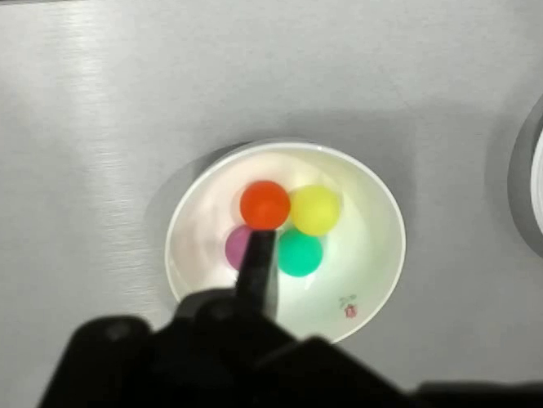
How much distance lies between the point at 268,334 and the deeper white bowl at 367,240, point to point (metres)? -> Around 0.384 m
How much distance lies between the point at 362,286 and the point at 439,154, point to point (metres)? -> Around 0.129 m
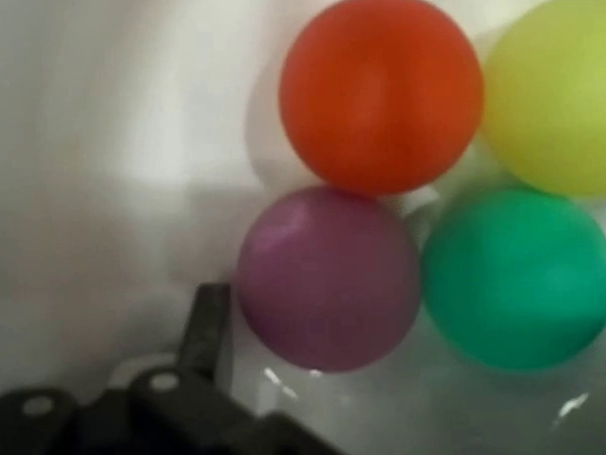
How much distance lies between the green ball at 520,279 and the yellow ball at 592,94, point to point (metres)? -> Around 0.039 m
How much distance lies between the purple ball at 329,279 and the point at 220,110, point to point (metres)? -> Around 0.043 m
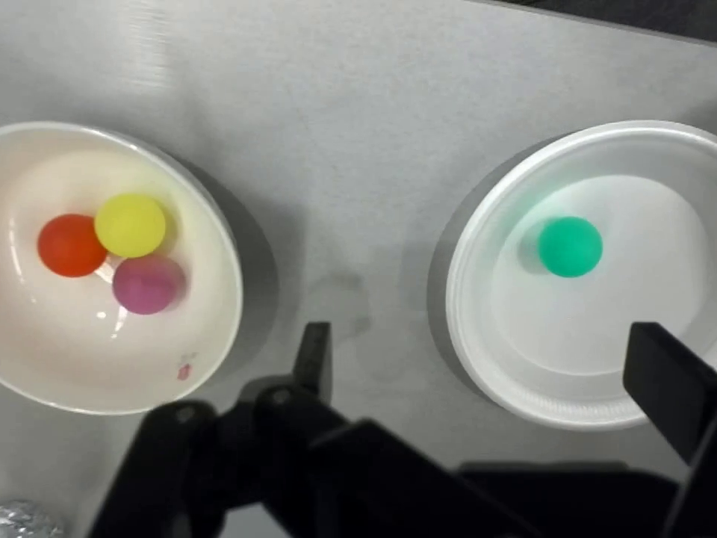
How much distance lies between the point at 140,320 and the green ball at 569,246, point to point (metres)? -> Around 0.290 m
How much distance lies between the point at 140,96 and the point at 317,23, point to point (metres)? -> Around 0.118 m
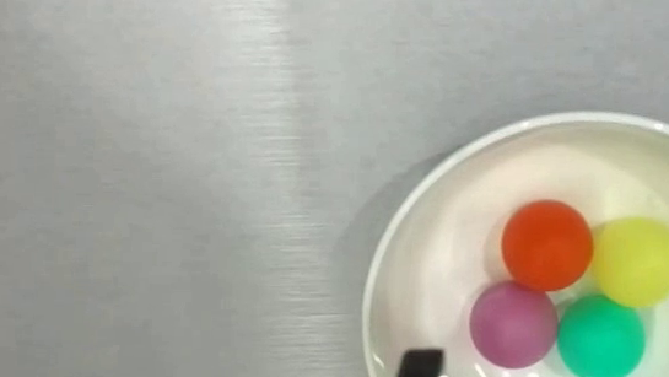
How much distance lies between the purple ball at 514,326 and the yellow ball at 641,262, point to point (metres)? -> Around 0.061 m
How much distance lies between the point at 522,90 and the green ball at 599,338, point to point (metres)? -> Around 0.114 m
